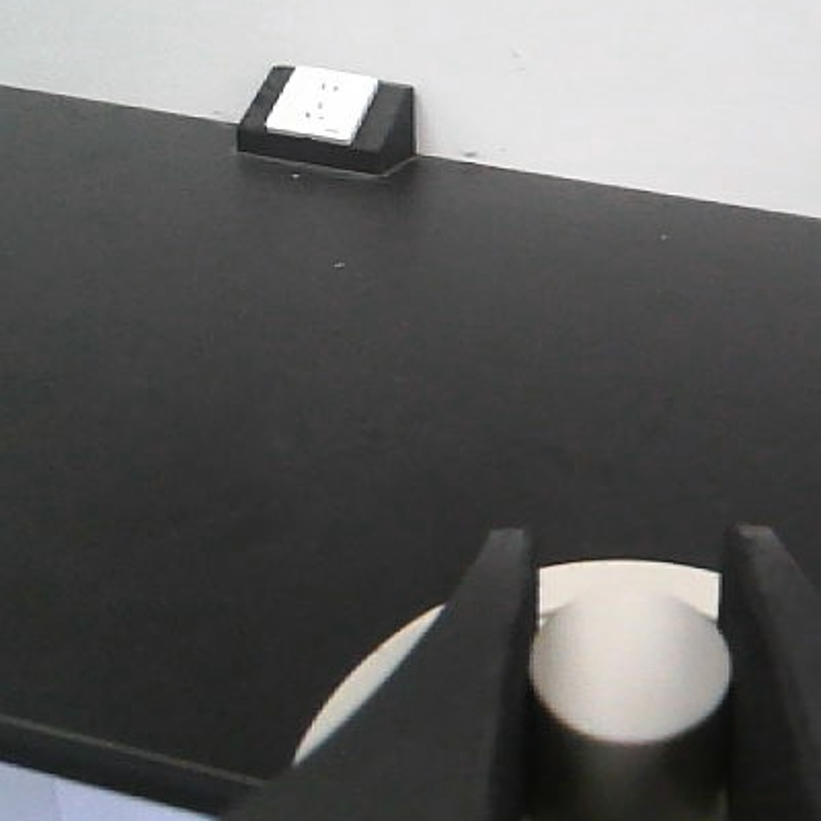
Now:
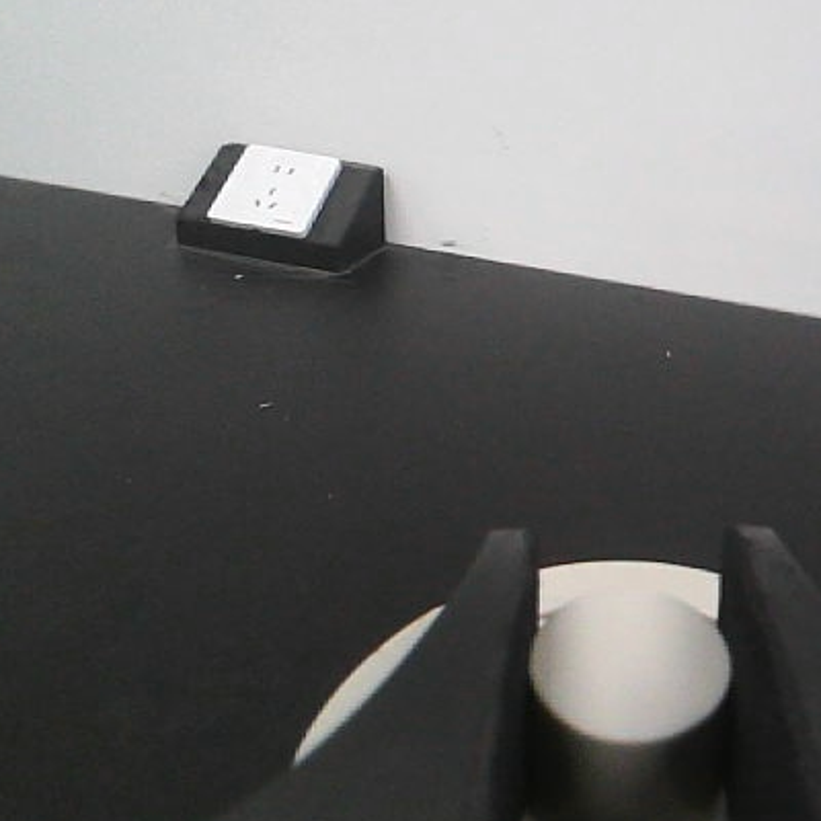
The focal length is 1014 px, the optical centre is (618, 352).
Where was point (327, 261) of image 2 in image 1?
[369, 165]
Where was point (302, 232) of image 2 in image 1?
[347, 140]
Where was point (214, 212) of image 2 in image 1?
[270, 123]
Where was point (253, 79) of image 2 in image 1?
[300, 7]
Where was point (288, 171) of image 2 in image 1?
[333, 88]
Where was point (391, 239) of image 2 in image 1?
[420, 150]
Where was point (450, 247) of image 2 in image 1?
[472, 157]
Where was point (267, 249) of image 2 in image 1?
[317, 154]
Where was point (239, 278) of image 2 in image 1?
[295, 177]
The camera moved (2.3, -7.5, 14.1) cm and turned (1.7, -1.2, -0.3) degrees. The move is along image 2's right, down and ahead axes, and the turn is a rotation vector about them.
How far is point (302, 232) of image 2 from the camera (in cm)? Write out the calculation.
Same point in image 1: (347, 140)
Lens distortion: small
Corrected for the turn = (347, 140) rotated by (-1.7, 1.2, 0.3) degrees = (372, 171)
Shift in x = 372 - 302 = 70 px
Pixels from centre = 372 - 618 = -246 px
Depth = (focal length * move right - pixels from centre * move ahead) / shift = (1014 * 2.3 - (-246) * 14.1) / 70 = (2332.2 - (-3468.6)) / 70 = 5800.8 / 70 = 82.9 cm
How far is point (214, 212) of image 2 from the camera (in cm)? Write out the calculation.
Same point in image 1: (270, 123)
Lens distortion: small
Corrected for the turn = (270, 123) rotated by (-1.7, 1.2, 0.3) degrees = (297, 154)
Shift in x = 297 - 214 = 83 px
Pixels from centre = 297 - 618 = -321 px
Depth = (focal length * move right - pixels from centre * move ahead) / shift = (1014 * 2.3 - (-321) * 14.1) / 83 = (2332.2 - (-4526.1)) / 83 = 6858.3 / 83 = 82.6 cm
